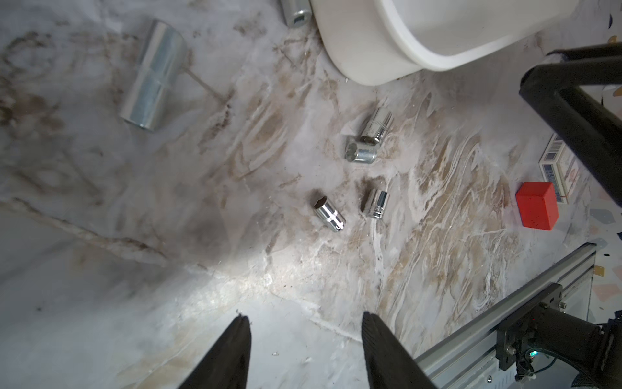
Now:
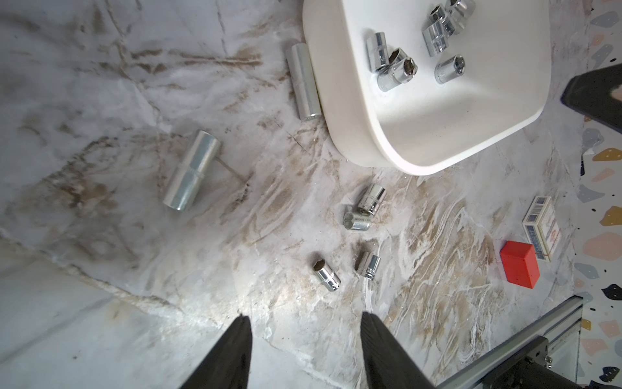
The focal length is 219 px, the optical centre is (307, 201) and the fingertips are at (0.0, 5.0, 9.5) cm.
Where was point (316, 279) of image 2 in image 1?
[318, 221]
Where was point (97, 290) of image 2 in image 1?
[54, 230]
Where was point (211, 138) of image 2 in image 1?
[175, 32]
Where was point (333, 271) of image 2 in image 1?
[336, 210]
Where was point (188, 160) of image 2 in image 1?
[147, 60]
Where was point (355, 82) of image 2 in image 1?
out of view
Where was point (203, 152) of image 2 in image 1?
[166, 51]
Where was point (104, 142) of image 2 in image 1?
[33, 40]
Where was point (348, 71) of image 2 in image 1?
out of view
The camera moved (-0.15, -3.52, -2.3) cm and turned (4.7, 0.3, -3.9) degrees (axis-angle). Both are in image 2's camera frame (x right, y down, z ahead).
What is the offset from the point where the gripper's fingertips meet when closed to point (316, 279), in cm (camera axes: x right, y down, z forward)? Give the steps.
In image 1: (318, 221)
Lens distortion: small, but non-square pixels can throw off triangulation
Depth ≈ 19.1 cm
Right of the camera ≈ 0.8 cm
Down from the camera ≈ 6.4 cm
Offset = (right, down, depth) − fingertips = (0.8, 6.4, 19.1) − (0.0, 5.0, 9.5) = (0.8, 1.4, 9.6) cm
If I closed now, would that point be between the fingertips? no
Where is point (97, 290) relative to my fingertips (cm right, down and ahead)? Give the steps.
In image 1: (54, 230)
Lens distortion: small
Without the rotation = (54, 230) rotated by (-4.7, -0.3, 3.9) degrees = (46, 231)
Disparity in y = 231 − 290 = -59 px
Pixels from centre = 231 − 201 = 30 px
Depth = (focal length × move down − pixels from centre × move ahead) ÷ disparity = (219 × (-3.52) − 30 × (-2.3)) ÷ (-59) = (-770.88 − (-69)) ÷ (-59) = -701.88 ÷ (-59) = 11.9 cm
Right of the camera ≈ -11.5 cm
Down from the camera ≈ 4.5 cm
Offset = (right, down, depth) − fingertips = (-11.5, 4.5, 11.9) − (0.0, 5.0, 9.5) = (-11.5, -0.5, 2.4) cm
If I closed now, would that point be between the fingertips? no
